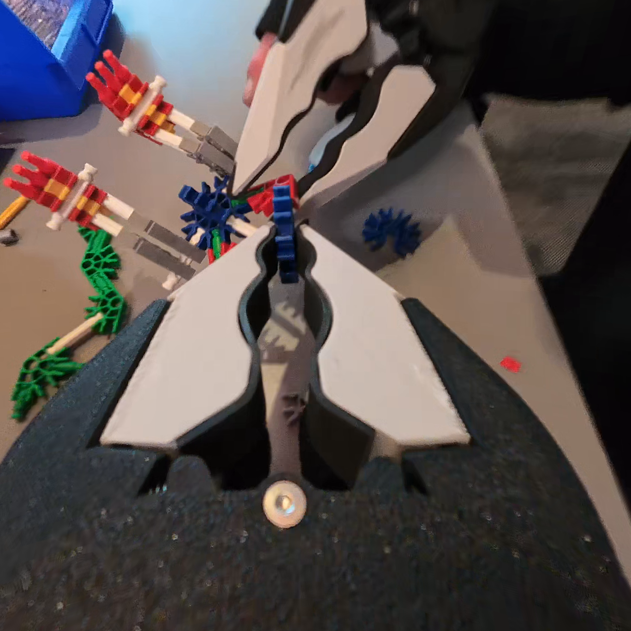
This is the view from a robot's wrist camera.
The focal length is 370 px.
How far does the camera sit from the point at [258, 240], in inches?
4.6 in.
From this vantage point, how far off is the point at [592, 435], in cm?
20.5 cm.
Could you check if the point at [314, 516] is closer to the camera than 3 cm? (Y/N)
N.
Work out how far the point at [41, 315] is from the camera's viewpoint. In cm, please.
22.1 cm.
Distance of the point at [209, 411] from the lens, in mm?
69 mm.
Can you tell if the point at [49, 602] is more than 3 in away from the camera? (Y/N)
N.
